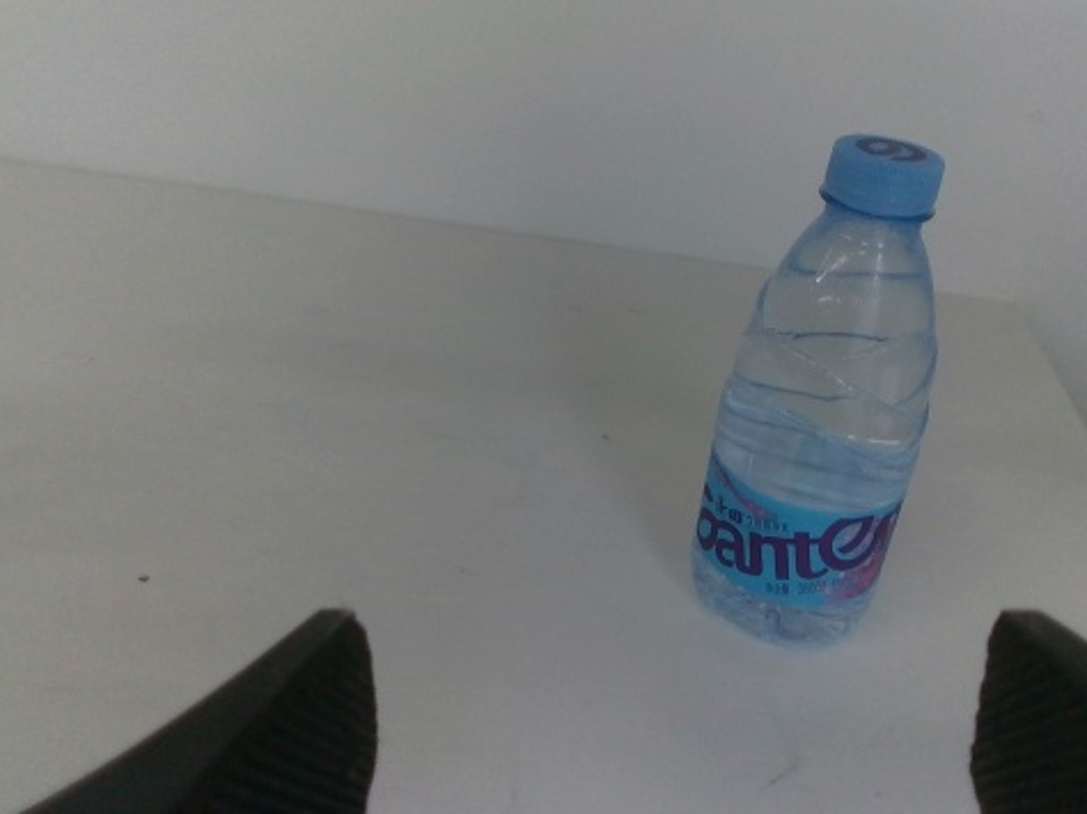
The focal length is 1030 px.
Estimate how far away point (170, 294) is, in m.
0.511
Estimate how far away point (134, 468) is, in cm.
38.8
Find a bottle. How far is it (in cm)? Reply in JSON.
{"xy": [824, 400], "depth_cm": 30.0}
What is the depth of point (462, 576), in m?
0.359
